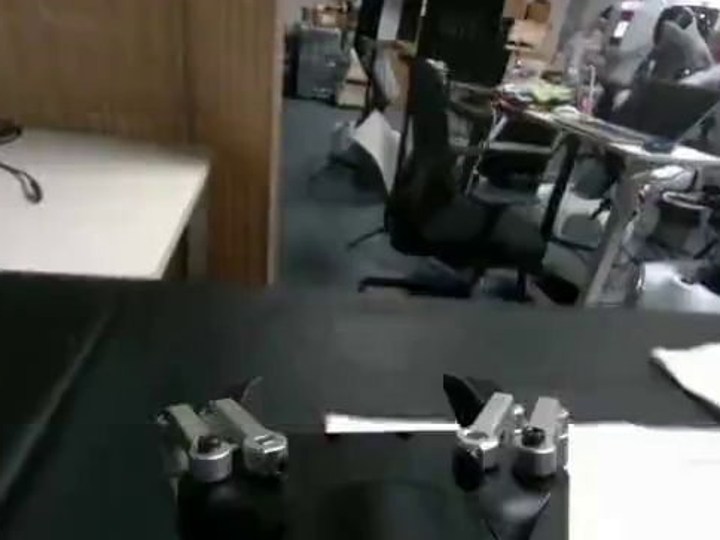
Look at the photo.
* **closest to lens, the point at (91, 366) or the point at (249, 161):** the point at (91, 366)
* **closest to lens, the point at (655, 139) or the point at (34, 118):** the point at (34, 118)
* **closest to lens, the point at (643, 450) or the point at (624, 52):** the point at (643, 450)
